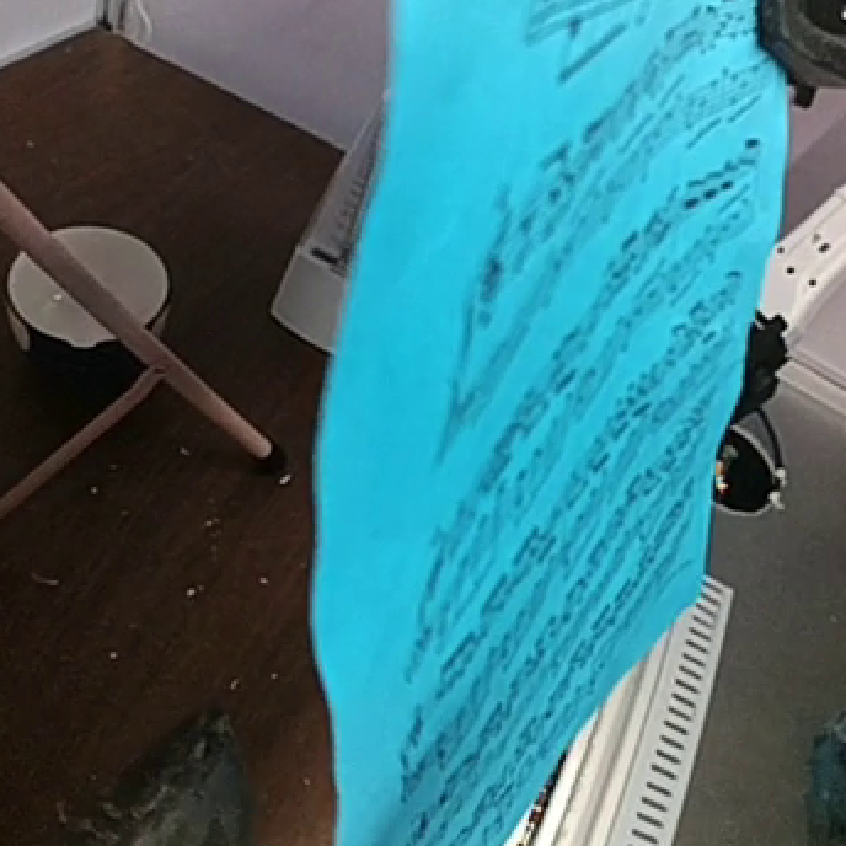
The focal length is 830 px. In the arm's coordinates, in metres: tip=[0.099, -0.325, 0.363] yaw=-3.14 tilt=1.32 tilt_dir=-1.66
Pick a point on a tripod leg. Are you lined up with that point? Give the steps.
Tripod leg: pixel (3, 210)
Where the gripper would land, going straight down: below the image
Offset right in the image ≈ -0.174 m
Offset up in the image ≈ 0.196 m
Image right, in the arm's axes = (cos(yaw), sin(yaw)) = (cos(-3.14), sin(-3.14)) = (-1.000, -0.002)
Image up, in the arm's axes = (-sin(yaw), cos(yaw)) = (0.002, -1.000)
Move = offset right * image right + offset up * image up = -0.174 * (-1.000, -0.002) + 0.196 * (0.002, -1.000) = (0.174, -0.196) m
New position = tip + move = (0.099, -0.325) + (0.174, -0.196) = (0.273, -0.521) m
Distance to move = sqrt(0.174^2 + (-0.196)^2) = 0.262 m
Lined up (within 0.02 m)? 0.262 >= 0.02, so no
